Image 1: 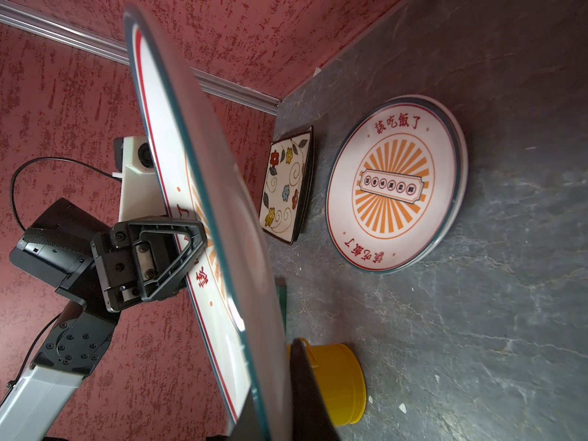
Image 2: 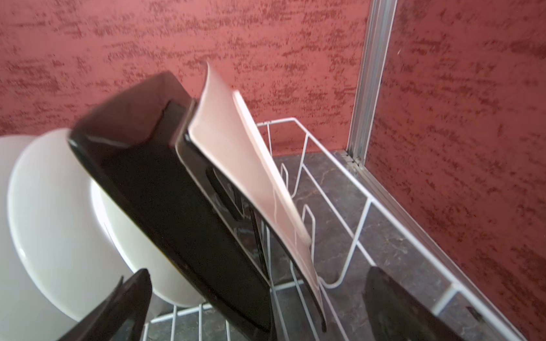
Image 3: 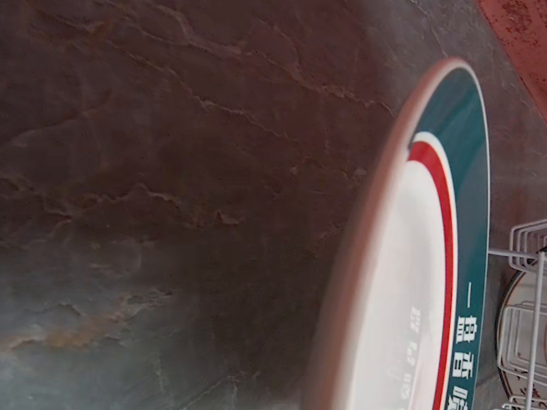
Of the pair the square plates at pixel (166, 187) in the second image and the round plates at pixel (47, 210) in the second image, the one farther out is the round plates.
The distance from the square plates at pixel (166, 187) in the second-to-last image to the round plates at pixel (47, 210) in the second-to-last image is 11.0 centimeters.
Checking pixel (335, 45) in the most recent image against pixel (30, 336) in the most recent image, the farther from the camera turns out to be pixel (335, 45) in the most recent image.
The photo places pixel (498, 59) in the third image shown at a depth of 37.3 centimeters.
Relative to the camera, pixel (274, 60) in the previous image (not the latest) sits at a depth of 42.4 centimeters.
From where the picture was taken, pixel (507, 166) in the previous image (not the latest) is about 26.7 centimeters away.
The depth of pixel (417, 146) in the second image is 39.0 centimeters.
